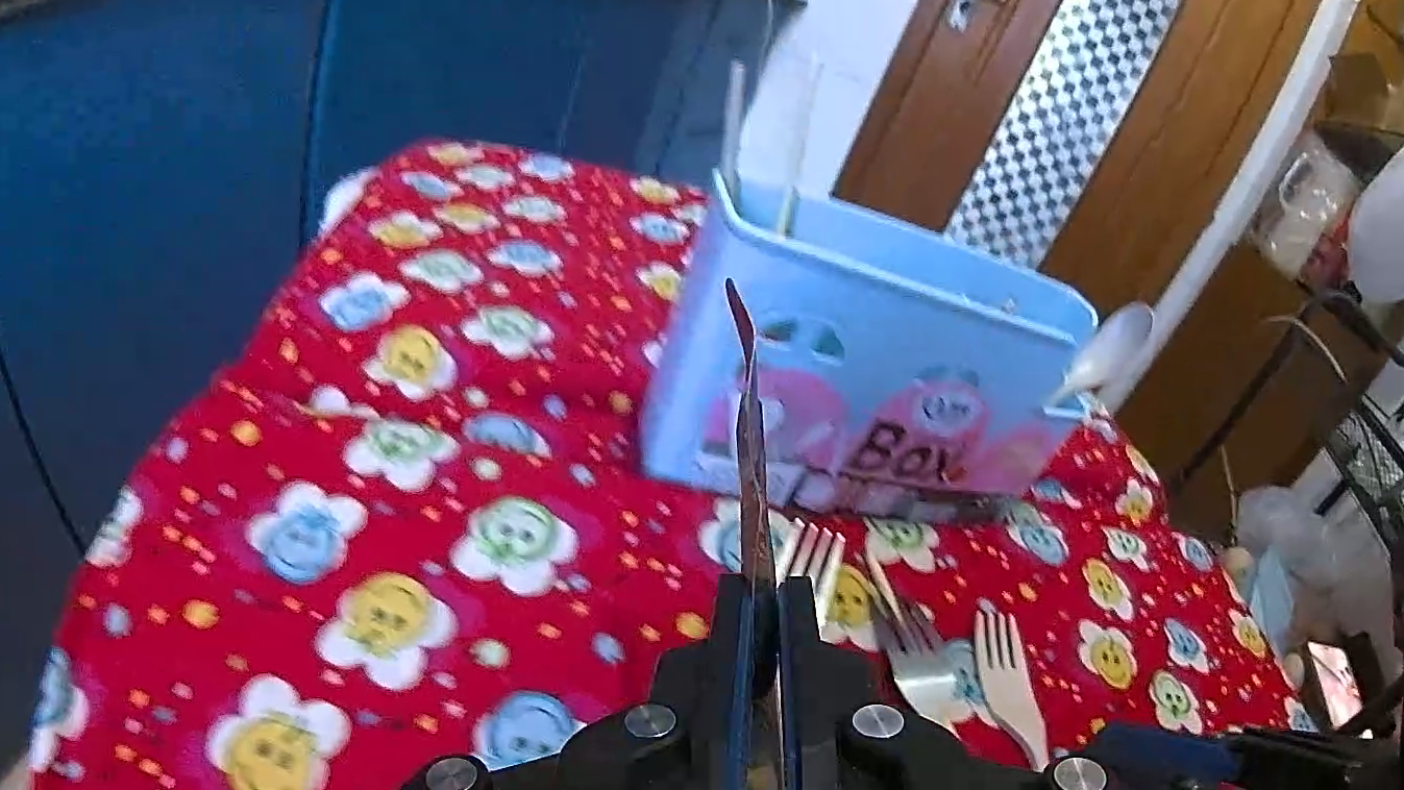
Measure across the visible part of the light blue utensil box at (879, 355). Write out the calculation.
True size ≈ 12.5 cm
Edge pixels: (838, 511), (913, 227)
Apparent size = √((913 - 838)² + (511 - 227)²) = 294 px
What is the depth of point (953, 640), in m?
0.24
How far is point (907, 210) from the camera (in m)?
1.53
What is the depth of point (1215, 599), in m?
0.33
